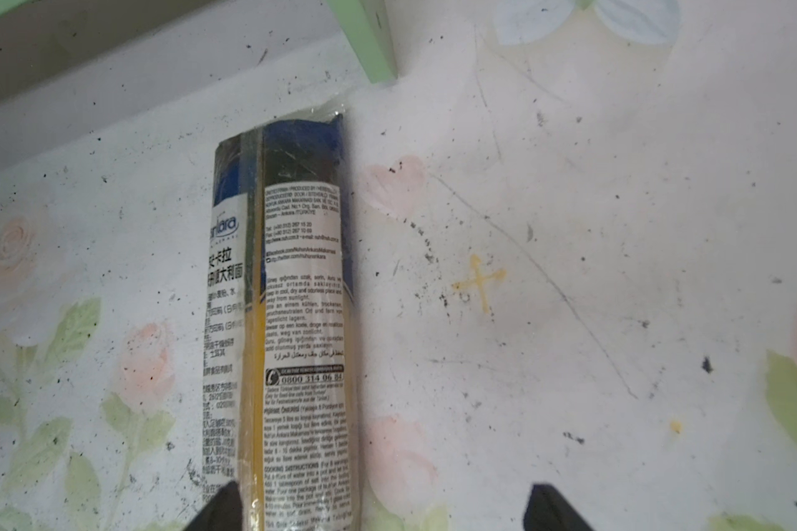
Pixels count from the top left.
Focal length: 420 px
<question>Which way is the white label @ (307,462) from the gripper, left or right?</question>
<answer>Left.</answer>
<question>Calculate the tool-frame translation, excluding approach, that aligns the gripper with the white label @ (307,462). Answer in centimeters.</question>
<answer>Left 3.5 centimeters / down 5.9 centimeters.</answer>
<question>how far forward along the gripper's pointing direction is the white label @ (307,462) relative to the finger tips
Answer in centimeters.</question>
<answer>6.0 centimeters.</answer>
